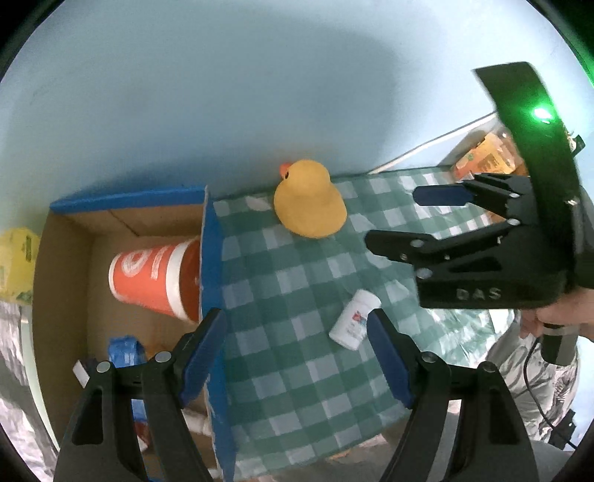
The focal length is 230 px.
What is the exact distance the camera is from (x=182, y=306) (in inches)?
7.05

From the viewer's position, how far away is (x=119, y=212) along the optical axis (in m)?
0.190

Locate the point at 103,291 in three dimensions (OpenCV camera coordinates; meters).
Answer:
(-0.261, 0.057, 0.228)

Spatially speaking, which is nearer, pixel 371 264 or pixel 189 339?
pixel 189 339

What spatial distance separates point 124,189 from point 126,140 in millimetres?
75

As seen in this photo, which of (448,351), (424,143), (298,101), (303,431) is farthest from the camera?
(424,143)

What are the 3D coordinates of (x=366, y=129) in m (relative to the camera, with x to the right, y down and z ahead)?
(0.091, -0.155, 0.255)

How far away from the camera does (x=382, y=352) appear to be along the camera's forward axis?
3.49 inches

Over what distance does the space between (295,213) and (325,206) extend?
0.128 feet

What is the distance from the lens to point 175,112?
0.489 ft

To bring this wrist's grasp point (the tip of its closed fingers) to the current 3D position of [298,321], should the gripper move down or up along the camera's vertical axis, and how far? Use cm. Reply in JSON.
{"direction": "down", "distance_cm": 5.1}

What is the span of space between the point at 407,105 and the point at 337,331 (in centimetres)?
28.8

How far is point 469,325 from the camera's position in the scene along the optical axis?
0.300 metres

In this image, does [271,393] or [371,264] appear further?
[371,264]

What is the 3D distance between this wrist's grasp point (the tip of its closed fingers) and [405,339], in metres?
0.066

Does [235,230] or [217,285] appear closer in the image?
[217,285]

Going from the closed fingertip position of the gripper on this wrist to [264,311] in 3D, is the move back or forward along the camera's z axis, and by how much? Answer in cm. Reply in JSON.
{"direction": "forward", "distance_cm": 13.4}

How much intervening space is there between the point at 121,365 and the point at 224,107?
25.7cm

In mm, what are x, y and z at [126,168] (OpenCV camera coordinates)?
(-174, -83, 177)

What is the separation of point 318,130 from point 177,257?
20.0 centimetres

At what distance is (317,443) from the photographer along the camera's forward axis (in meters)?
0.220

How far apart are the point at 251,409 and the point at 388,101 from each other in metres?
0.400

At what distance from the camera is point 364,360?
264 millimetres

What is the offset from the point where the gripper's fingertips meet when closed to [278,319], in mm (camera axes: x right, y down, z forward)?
(-21, 48, 134)

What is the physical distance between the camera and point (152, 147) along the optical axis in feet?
0.564

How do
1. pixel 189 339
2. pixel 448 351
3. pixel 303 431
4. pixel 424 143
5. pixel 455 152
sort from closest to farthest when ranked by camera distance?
pixel 189 339 < pixel 303 431 < pixel 448 351 < pixel 424 143 < pixel 455 152

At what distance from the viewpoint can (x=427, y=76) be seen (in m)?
0.175
